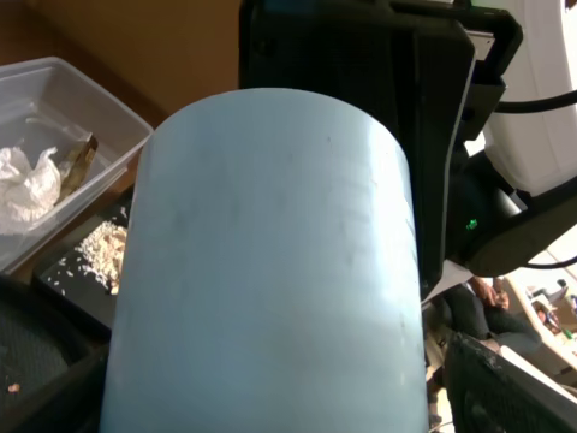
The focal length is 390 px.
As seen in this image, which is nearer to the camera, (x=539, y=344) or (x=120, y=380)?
(x=120, y=380)

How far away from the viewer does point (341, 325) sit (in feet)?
0.206

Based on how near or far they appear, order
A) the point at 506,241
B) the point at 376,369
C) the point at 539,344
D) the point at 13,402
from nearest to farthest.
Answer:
1. the point at 376,369
2. the point at 506,241
3. the point at 13,402
4. the point at 539,344

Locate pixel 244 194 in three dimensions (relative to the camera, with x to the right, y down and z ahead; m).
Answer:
(-0.008, -0.004, 0.069)

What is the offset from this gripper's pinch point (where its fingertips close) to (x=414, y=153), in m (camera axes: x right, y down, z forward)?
(0.035, -0.051, 0.012)

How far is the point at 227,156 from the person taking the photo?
0.074m

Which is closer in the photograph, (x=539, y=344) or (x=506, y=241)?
(x=506, y=241)

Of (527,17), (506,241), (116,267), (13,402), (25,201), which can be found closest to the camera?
(527,17)

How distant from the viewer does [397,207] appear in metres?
0.085

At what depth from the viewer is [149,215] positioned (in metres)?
0.075

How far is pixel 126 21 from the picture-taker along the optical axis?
83.4cm

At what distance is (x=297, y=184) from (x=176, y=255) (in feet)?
0.081

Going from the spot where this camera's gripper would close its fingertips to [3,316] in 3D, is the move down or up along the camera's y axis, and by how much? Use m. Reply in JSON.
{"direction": "down", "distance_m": 0.072}

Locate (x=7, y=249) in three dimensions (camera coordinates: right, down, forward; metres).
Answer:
(-0.325, 0.038, 0.452)

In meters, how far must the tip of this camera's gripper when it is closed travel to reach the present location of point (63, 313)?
0.432

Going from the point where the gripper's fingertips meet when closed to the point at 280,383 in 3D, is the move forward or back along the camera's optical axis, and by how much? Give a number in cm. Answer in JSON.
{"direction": "back", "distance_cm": 3.8}

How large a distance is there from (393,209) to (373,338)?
0.097ft

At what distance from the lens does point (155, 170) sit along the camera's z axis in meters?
0.081

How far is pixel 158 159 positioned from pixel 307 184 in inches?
1.30

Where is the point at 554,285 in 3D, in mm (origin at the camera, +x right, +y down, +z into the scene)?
(1890, 491, 2724)

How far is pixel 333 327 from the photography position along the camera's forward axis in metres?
0.062

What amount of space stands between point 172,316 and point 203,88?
2.941ft

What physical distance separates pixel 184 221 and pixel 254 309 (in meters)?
0.021

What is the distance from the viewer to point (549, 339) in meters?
2.491

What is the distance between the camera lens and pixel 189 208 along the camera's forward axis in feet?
0.234

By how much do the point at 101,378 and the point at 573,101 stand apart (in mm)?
301

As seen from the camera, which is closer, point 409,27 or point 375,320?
point 375,320
